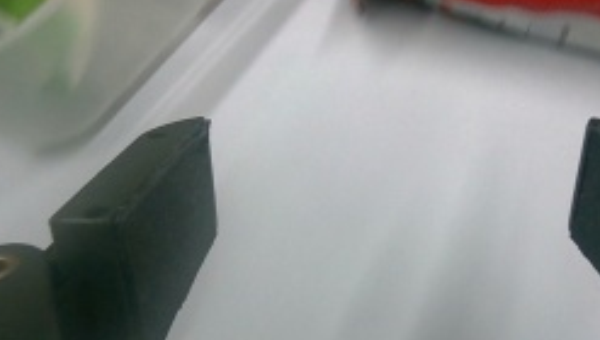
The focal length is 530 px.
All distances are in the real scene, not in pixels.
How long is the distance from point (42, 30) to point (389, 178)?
10.8 centimetres

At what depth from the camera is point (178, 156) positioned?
91 mm

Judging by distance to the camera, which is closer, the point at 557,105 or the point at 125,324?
the point at 125,324

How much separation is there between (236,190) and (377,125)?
0.05m

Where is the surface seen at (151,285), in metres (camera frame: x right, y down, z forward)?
(-0.022, 0.017, 0.082)

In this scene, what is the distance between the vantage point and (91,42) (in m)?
0.17

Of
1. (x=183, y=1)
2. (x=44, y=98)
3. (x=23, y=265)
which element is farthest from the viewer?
(x=183, y=1)

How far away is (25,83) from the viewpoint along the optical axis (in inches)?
6.21

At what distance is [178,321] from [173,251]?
0.07 metres

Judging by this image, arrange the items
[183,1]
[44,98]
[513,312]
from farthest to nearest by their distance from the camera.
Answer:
[183,1], [44,98], [513,312]

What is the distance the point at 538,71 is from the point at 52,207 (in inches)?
6.76

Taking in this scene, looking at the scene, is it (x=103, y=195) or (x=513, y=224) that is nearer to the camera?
(x=103, y=195)

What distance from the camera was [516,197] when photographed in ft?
0.51

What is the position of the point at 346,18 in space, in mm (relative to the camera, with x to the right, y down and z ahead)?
(19, -61, 212)

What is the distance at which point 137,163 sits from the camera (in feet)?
0.29

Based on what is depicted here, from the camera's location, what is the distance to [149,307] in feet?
0.27

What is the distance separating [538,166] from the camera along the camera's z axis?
16.1 centimetres

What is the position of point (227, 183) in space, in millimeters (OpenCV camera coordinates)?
(-23, 4, 174)

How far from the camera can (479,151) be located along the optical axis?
0.548ft

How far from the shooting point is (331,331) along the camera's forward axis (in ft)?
0.47

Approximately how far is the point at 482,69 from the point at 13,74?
0.15 meters

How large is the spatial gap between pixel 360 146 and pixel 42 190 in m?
0.10

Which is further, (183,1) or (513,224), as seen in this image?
(183,1)
